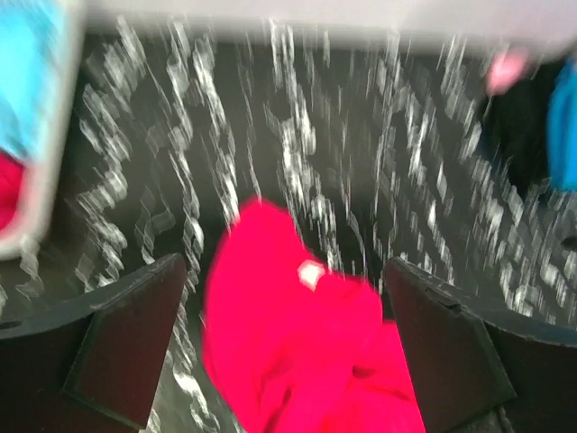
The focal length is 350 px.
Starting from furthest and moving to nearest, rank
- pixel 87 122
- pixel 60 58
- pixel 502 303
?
pixel 502 303
pixel 87 122
pixel 60 58

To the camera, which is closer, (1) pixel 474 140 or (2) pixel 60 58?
(2) pixel 60 58

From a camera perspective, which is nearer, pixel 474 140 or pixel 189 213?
pixel 189 213

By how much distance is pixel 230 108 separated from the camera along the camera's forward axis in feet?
1.752

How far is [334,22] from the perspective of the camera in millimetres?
599

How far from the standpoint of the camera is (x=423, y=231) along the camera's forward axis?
0.558m

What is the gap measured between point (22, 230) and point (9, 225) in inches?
1.20

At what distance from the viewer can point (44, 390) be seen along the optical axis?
0.065 m

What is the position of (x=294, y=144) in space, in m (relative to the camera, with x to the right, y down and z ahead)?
(0.007, -0.116, 0.544)

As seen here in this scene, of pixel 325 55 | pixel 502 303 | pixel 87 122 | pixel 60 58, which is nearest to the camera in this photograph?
pixel 60 58

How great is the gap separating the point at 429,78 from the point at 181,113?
1.491 ft

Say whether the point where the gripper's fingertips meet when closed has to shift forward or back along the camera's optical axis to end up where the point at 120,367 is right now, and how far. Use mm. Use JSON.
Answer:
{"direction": "back", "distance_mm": 56}

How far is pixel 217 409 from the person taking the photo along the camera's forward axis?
0.420 m

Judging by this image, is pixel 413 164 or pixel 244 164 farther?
pixel 413 164

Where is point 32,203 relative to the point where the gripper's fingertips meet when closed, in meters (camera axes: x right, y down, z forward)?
(-0.249, -0.035, 0.191)

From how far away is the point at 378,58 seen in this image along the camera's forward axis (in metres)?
0.635

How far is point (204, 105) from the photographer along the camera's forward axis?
0.525m

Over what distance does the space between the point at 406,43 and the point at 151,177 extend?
1.729 feet

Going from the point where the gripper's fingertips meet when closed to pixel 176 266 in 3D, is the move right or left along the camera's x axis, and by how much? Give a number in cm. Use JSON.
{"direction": "left", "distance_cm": 4.3}

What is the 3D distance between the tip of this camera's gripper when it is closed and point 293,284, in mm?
328

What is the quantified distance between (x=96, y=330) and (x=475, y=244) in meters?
0.606

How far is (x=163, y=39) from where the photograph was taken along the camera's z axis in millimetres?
540

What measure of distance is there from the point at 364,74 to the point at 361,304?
397 millimetres

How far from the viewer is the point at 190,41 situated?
0.550 meters

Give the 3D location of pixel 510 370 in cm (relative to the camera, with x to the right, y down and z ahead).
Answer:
(4.4, 3.0, 6.9)

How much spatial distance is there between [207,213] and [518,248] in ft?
1.706

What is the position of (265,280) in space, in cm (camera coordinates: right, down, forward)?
(-3.2, 7.9, 46.3)
